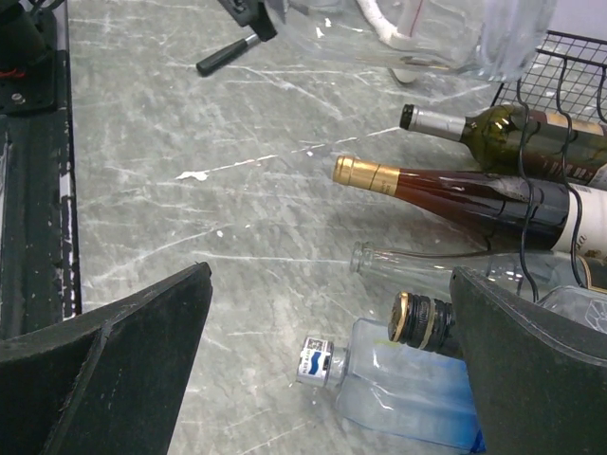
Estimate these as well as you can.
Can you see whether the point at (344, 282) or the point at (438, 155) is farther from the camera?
the point at (438, 155)
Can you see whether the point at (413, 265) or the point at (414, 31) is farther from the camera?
the point at (413, 265)
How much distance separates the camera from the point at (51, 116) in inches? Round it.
~20 inches
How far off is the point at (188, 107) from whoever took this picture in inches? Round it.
~21 inches
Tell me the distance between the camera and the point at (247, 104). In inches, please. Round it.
~21 inches
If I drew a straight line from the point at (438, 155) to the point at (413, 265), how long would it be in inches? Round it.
~8 inches
